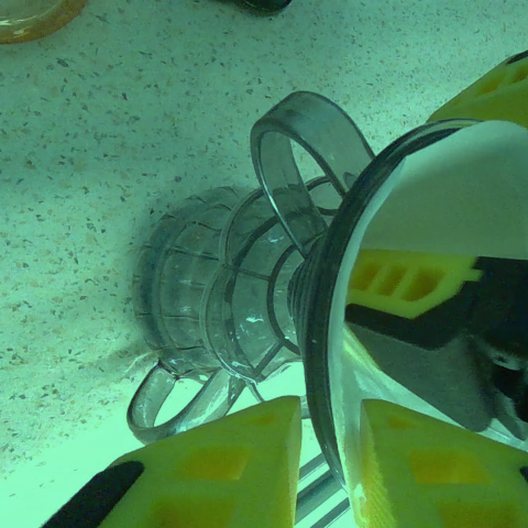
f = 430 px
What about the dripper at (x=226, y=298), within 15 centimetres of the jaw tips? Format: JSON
{"estimate": true}
